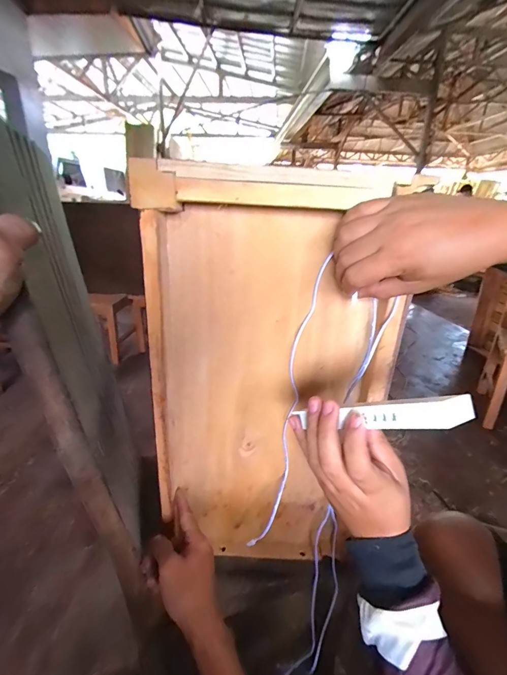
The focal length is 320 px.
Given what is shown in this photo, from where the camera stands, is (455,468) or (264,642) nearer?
(264,642)

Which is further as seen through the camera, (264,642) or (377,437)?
(264,642)

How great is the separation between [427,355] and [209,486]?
8.250 feet

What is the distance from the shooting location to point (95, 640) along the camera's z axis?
784mm

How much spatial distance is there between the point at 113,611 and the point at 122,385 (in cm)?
132.5

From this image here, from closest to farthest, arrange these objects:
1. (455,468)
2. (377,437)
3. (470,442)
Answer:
(377,437) → (455,468) → (470,442)

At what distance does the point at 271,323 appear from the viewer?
0.396 m

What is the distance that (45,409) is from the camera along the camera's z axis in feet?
1.052

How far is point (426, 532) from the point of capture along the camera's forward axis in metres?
0.570

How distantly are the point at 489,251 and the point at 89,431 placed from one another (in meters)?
0.427

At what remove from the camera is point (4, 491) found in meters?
1.187

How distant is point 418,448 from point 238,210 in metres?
1.537

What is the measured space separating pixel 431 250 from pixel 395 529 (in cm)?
27.0

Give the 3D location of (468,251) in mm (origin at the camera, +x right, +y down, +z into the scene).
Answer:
(186, -74, 274)

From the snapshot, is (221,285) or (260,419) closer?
(221,285)

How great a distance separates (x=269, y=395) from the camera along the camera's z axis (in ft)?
1.429

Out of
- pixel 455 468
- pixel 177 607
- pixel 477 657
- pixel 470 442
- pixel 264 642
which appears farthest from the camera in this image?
pixel 470 442

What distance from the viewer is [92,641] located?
782 mm

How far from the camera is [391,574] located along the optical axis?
0.306 metres

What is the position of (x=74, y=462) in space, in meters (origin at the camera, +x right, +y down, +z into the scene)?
(-0.192, 0.135, 0.342)

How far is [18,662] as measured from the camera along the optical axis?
2.456 ft

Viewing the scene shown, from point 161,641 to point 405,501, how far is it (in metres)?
0.603

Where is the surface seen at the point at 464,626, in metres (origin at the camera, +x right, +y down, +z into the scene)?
(0.317, 0.435, 0.478)
